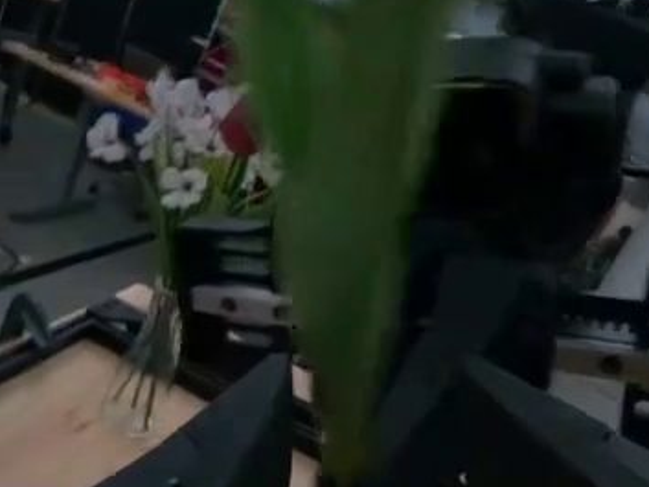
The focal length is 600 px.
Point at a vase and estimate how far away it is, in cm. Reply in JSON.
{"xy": [144, 381], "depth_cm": 54.9}
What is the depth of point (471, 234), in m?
0.18
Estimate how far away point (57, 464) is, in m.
0.47
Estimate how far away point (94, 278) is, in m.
2.73
